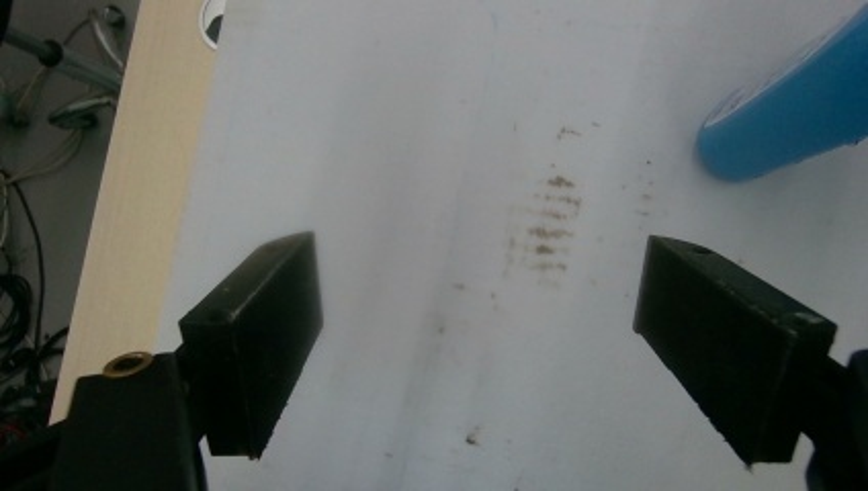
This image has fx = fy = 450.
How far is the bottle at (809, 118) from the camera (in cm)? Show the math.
Physical span ≈ 4.0 cm
Edges: (778, 72), (830, 148)
Apparent span = √((830 − 778)² + (148 − 72)²) = 92 px
Distance from the camera = focal length × physical span ÷ apparent span = 450 × 4.0 ÷ 92 = 19.6 cm
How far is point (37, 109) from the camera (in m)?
1.165
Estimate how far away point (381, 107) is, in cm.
30.9
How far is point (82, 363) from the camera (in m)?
0.358
